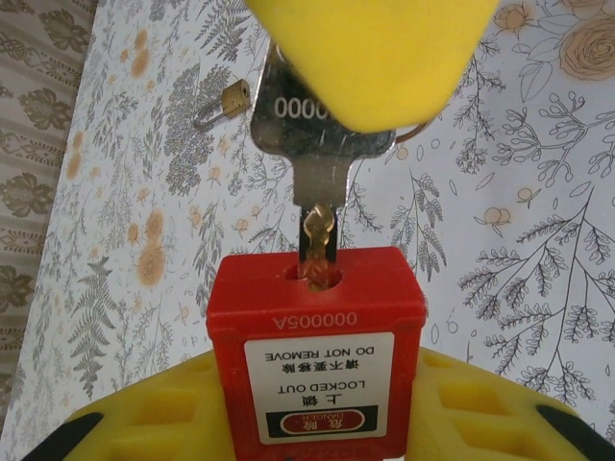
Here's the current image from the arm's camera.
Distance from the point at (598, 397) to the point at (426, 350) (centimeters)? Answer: around 15.0 centimeters
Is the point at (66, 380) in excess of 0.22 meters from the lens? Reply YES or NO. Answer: YES
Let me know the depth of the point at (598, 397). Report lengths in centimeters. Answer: around 17.6 centimeters
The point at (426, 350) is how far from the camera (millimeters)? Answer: around 87 millimeters
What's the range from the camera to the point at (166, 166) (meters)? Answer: around 0.409 meters
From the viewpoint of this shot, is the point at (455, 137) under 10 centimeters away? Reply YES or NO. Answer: NO
